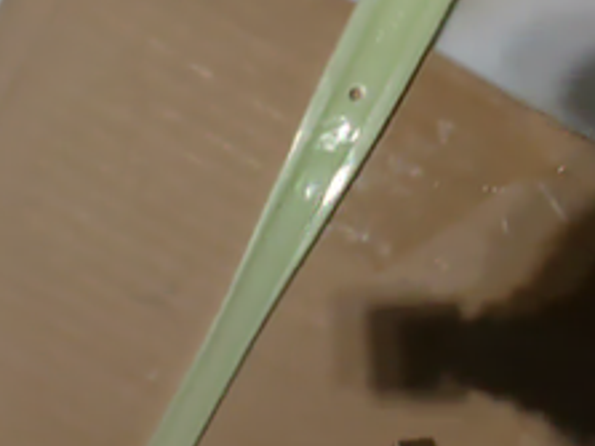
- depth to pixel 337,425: 36 centimetres
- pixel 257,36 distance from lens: 35 centimetres
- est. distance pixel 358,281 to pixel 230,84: 7 centimetres
